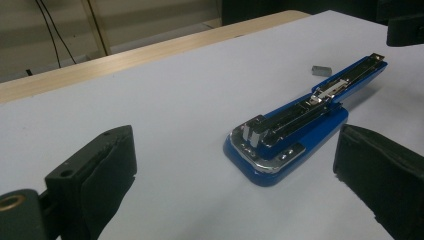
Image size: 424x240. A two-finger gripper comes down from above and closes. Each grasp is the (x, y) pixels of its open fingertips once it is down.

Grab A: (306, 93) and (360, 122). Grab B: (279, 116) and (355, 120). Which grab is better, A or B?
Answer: A

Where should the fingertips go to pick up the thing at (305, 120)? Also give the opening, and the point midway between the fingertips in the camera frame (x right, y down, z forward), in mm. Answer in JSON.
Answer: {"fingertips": [[302, 96], [336, 148]], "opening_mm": 76, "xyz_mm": [107, -1, 216]}

